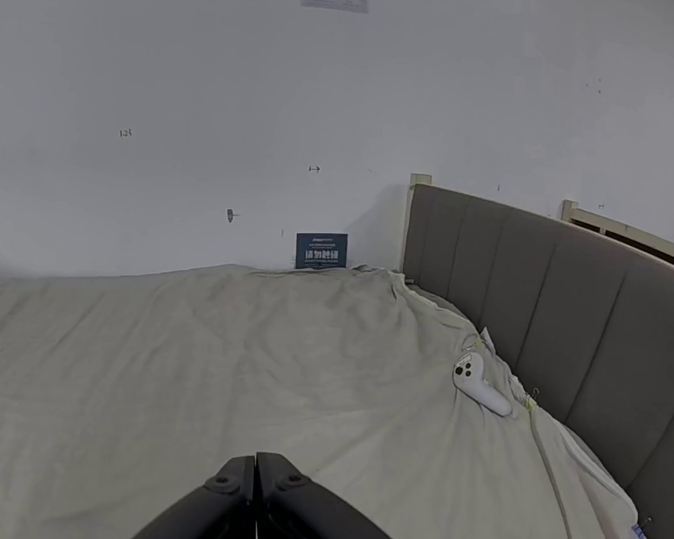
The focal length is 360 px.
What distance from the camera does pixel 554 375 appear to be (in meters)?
0.531

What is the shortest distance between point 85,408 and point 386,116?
1.173m

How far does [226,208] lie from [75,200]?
522 mm

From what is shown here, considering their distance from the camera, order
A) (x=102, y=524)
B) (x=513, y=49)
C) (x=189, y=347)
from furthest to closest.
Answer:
(x=513, y=49)
(x=189, y=347)
(x=102, y=524)

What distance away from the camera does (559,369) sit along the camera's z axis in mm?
523

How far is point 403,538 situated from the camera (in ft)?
1.068

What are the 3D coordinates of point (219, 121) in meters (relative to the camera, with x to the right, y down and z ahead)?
(-0.349, -0.473, 1.032)

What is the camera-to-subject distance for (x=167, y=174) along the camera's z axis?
1034 mm

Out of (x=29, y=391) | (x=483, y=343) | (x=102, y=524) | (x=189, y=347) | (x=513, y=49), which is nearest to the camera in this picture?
(x=102, y=524)

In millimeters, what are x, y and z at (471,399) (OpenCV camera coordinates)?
(238, 212, 570)

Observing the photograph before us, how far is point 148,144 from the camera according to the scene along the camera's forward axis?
0.988m

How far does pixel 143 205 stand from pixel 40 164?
41.2cm

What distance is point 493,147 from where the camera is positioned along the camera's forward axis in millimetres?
1290

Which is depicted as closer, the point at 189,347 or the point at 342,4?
the point at 189,347

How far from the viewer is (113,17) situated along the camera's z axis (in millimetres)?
820

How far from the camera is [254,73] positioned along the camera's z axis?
1.014 meters

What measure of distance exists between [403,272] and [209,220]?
0.657 metres

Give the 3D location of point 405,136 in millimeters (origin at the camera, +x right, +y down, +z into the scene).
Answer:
(247, -458, 1197)

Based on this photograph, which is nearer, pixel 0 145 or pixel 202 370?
pixel 202 370

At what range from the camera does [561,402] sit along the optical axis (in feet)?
1.657

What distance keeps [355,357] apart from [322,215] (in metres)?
0.649

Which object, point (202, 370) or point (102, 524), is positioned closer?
point (102, 524)

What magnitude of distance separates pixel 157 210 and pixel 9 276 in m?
0.648
